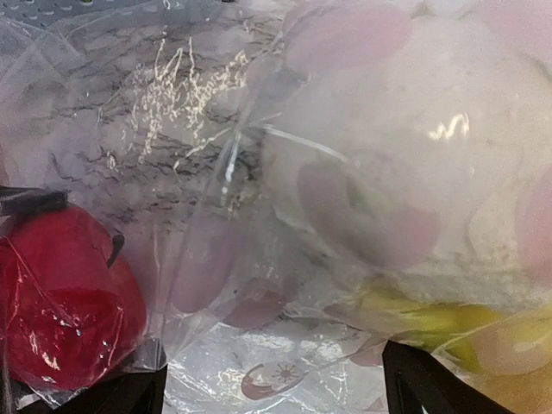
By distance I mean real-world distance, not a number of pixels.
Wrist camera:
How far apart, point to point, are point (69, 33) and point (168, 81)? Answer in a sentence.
As the crow flies, point (69, 33) to point (168, 81) is 0.095m.

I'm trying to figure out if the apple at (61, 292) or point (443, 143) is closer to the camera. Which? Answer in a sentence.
Weighing the apple at (61, 292) against point (443, 143) for camera distance, the nearer is the apple at (61, 292).

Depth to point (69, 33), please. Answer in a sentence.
The distance from the camera to point (69, 33) is 0.142m.

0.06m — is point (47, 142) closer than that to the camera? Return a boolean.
False

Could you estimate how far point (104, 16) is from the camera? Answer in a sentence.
The depth at point (104, 16) is 0.137m.

